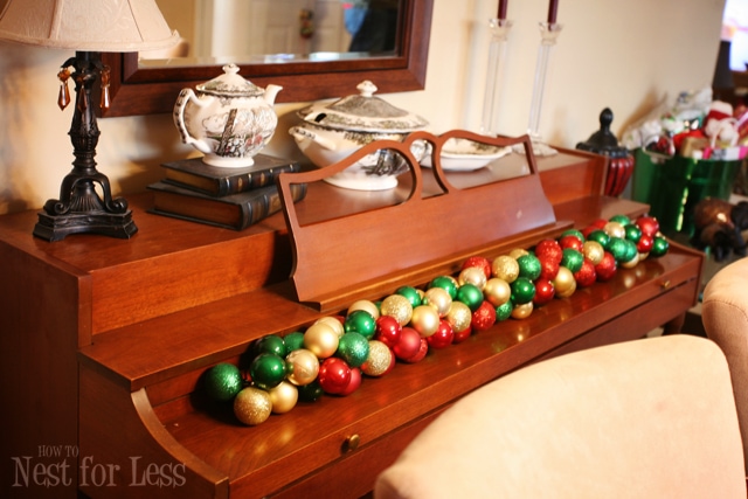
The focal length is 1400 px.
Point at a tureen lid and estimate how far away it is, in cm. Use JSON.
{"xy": [362, 113], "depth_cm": 279.7}
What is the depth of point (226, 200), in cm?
247.9
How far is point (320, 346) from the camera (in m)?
2.35
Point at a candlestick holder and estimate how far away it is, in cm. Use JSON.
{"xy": [540, 85], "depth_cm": 350.1}
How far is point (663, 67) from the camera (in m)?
4.49
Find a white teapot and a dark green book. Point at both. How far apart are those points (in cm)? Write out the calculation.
White teapot: at (227, 118), depth ≈ 250.9 cm
Dark green book: at (220, 206), depth ≈ 249.3 cm
Gap across the image ≈ 15.8 cm
Depth gap = 250.9 - 249.3 = 1.6 cm
Total distance = √(gap across the image² + depth gap²) = √(15.8² + 1.6²) = 15.9 cm
